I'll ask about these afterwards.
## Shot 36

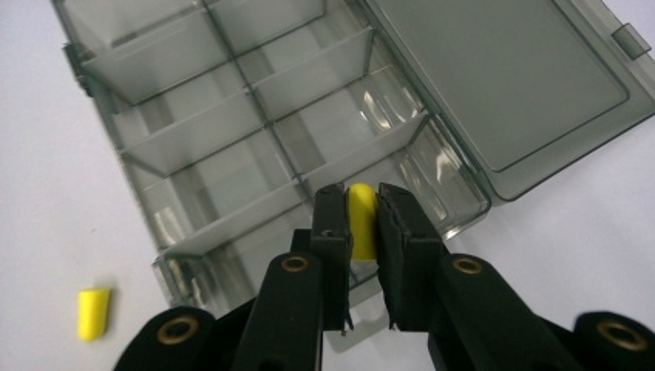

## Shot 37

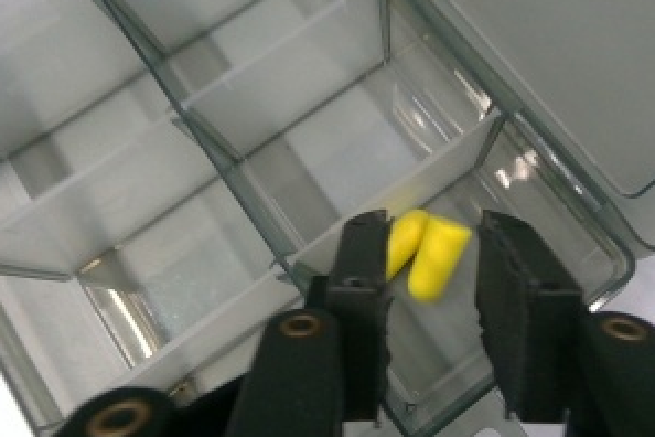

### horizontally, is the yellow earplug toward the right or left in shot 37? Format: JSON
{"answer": "right"}

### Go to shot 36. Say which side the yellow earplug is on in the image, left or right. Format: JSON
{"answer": "left"}

